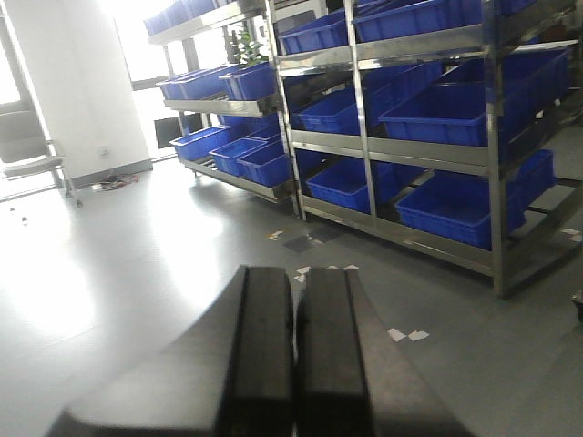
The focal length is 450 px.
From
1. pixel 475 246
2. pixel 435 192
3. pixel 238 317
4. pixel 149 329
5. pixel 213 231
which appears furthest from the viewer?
pixel 213 231

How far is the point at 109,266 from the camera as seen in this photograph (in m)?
2.619

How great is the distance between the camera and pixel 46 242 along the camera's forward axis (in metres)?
3.208

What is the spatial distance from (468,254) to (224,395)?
1.856 m

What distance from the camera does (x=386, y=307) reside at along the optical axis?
177.2cm

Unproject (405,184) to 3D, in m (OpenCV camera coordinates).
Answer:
(0.680, -0.080, 2.467)

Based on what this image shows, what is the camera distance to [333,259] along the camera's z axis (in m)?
2.229

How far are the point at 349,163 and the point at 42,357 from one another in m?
1.811

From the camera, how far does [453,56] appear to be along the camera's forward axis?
155.0cm

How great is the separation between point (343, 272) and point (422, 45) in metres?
1.713

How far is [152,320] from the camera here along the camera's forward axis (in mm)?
1973

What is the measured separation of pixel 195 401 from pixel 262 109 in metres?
2.668

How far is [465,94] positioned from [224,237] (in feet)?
5.104

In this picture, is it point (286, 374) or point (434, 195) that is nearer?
point (286, 374)

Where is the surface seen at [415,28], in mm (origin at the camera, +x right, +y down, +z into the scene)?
(489, -621, 1650)

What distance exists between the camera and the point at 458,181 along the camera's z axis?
2058 millimetres

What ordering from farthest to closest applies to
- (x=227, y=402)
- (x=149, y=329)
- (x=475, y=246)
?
(x=149, y=329) > (x=475, y=246) > (x=227, y=402)

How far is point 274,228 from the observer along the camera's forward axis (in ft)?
8.960

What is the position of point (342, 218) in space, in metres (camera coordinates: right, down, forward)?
(0.329, 0.107, 2.407)

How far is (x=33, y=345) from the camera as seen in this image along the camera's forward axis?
1931 millimetres

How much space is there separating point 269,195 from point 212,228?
0.438 metres

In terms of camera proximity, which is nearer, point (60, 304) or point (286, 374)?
point (286, 374)

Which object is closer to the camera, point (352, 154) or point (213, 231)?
point (352, 154)
